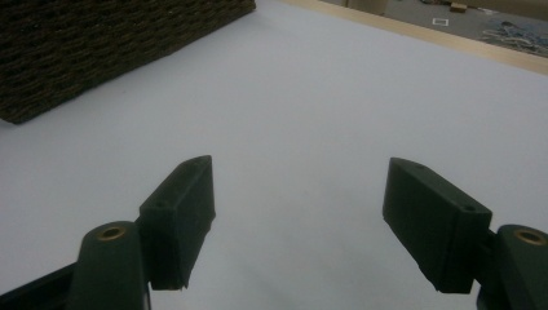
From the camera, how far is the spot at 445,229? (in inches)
2.8 inches
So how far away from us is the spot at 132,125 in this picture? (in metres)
0.281 metres
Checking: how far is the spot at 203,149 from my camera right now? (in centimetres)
25.5 centimetres
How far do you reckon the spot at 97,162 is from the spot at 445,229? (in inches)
10.6 inches
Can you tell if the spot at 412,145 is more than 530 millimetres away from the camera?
No
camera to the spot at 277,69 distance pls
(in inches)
13.5 inches
